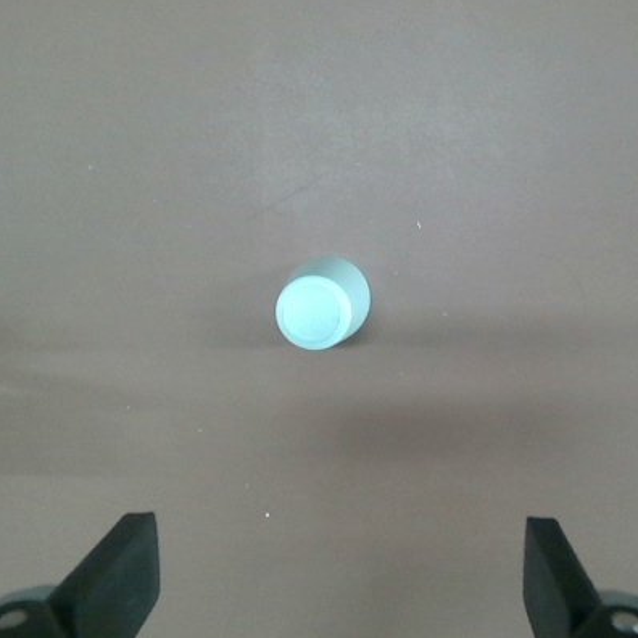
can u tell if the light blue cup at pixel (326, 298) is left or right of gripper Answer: Aligning the TCP with the light blue cup at pixel (326, 298) requires a shift to the left.
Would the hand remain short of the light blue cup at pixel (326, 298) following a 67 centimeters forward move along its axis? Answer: No
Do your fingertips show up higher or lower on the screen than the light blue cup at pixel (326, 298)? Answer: The fingertips are lower in the picture.
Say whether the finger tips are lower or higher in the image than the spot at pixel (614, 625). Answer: In the image, the finger tips appear higher than the spot at pixel (614, 625).
